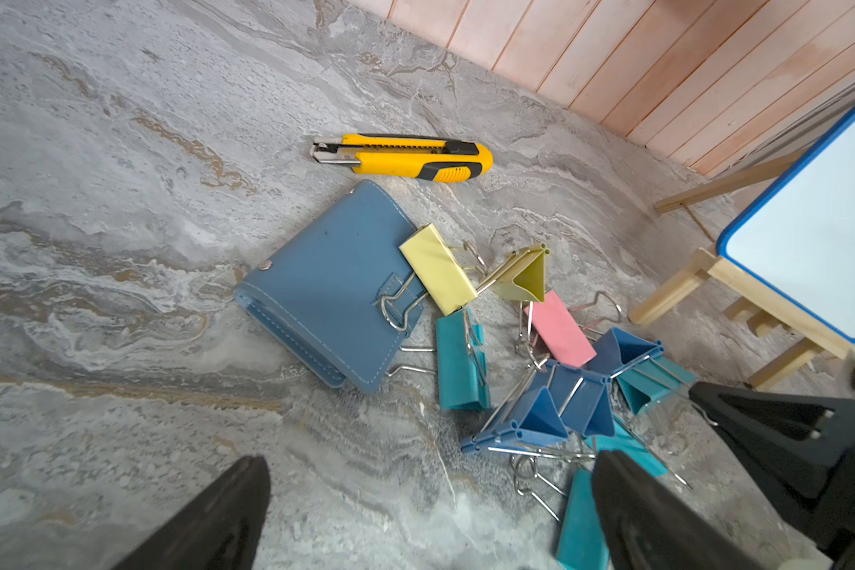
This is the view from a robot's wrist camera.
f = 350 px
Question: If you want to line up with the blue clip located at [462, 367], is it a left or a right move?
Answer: right

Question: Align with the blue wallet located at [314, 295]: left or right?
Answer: left

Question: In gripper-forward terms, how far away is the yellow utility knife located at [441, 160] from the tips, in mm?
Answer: 209 mm

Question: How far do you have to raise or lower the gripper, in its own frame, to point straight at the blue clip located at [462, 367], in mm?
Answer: 45 mm down

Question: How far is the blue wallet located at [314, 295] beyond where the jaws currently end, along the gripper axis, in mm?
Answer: 83 mm

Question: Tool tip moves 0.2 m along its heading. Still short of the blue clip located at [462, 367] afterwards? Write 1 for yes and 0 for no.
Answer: 0

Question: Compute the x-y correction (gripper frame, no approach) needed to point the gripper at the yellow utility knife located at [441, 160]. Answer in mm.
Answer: 8 mm to the right, 38 mm up

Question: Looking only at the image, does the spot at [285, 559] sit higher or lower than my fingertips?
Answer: lower

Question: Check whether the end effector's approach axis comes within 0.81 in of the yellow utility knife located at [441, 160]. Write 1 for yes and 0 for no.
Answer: 0

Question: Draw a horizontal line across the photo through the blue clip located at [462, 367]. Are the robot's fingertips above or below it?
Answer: below

